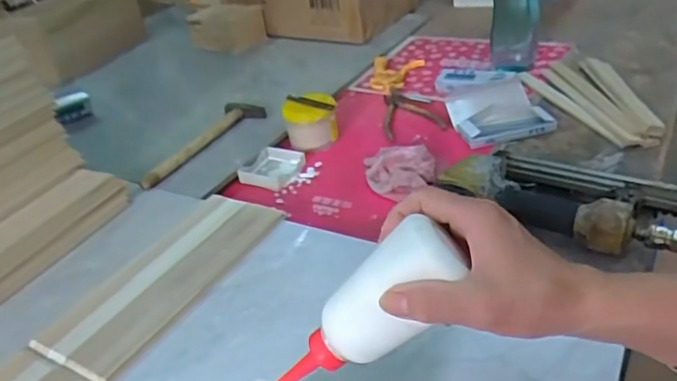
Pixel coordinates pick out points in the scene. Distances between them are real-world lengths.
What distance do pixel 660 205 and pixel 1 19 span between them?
0.75 metres

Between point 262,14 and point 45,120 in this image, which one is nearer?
point 45,120

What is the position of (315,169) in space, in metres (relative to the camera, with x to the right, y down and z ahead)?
(-0.033, -0.031, 0.809)

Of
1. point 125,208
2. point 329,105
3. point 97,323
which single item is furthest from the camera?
point 329,105

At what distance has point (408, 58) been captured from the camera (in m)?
1.13

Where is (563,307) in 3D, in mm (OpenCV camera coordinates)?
(127, 66, 319)

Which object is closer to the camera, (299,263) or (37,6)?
(299,263)

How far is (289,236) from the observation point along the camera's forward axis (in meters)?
0.63

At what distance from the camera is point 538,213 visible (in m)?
0.58

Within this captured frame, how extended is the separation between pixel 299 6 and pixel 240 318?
2.691 feet

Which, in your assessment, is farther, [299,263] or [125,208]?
[125,208]

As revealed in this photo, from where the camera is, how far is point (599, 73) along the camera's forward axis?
36.60 inches

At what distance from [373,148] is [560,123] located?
0.27 m

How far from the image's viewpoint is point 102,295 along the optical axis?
589 mm

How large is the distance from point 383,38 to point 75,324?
2.660 ft

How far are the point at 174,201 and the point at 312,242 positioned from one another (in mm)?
222

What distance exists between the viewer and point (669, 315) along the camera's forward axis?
1.045 feet

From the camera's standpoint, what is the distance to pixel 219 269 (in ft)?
1.98

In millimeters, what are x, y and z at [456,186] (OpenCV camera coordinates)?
(125, -4, 598)

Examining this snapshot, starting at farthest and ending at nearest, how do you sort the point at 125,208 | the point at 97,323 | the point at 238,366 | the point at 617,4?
the point at 617,4
the point at 125,208
the point at 97,323
the point at 238,366

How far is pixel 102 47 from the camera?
4.574 feet

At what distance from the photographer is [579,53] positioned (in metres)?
0.99

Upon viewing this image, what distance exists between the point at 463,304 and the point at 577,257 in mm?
291
